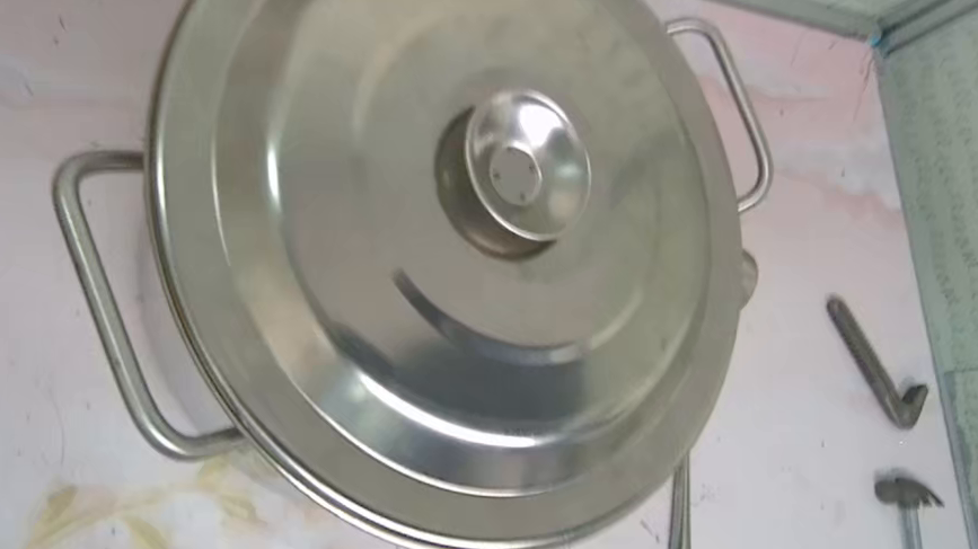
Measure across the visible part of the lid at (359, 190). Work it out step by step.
Physical size: about 26.4 cm
Edge pixels: (148, 124), (741, 312)
Size in pixels = sqrt((741 - 148)^2 + (312 - 124)^2) = 622 px
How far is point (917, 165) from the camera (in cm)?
81.2
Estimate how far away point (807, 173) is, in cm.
67.6
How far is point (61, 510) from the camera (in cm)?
35.6
